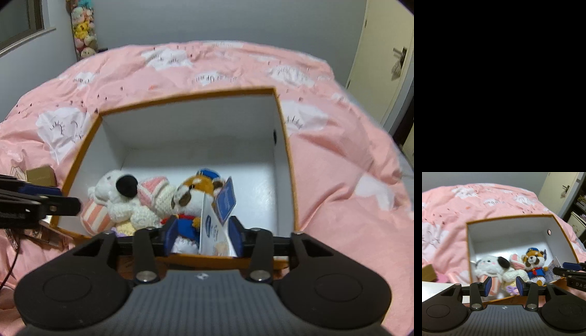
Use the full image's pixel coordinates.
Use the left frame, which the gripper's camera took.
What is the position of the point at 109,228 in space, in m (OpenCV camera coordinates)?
(-0.135, 0.077, 0.249)

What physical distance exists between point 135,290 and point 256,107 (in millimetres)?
269

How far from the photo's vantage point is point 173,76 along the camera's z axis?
63.8 cm

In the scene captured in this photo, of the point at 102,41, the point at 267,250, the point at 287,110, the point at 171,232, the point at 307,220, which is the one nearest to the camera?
the point at 267,250

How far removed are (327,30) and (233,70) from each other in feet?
5.976

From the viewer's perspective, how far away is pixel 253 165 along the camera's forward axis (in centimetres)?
30.5

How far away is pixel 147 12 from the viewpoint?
4.667 ft

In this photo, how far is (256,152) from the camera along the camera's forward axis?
0.317 meters

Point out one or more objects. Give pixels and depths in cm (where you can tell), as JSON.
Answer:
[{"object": "door", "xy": [388, 52]}, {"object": "pink crochet toy", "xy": [155, 190], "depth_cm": 25.1}, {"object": "white packet", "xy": [211, 232]}, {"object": "white dog plush", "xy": [117, 188], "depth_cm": 25.6}, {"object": "red panda sailor plush", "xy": [191, 193], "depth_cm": 23.2}, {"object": "small brown carton", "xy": [41, 176], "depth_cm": 28.6}]

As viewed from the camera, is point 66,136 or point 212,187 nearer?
point 212,187

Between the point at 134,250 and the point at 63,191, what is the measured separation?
22.9 cm

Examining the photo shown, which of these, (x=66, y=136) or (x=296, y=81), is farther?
(x=296, y=81)

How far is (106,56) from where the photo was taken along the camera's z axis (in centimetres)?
70.3

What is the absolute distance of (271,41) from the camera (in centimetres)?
160.8

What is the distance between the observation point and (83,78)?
0.630m

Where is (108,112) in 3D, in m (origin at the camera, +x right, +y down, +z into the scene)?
(-0.167, -0.107, 0.298)

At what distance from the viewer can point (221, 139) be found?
333 millimetres

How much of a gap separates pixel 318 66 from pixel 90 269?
126.2 centimetres
